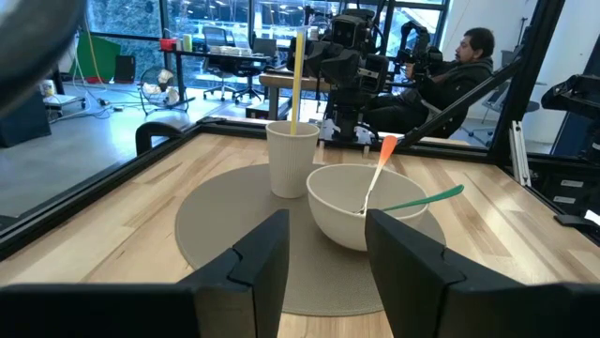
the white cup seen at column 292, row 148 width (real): 67 millimetres
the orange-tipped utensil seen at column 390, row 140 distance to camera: 463 millimetres
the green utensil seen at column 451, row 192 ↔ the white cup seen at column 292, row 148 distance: 220 millimetres
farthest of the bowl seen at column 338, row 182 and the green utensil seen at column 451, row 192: the bowl
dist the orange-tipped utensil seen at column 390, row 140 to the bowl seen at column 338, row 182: 106 millimetres
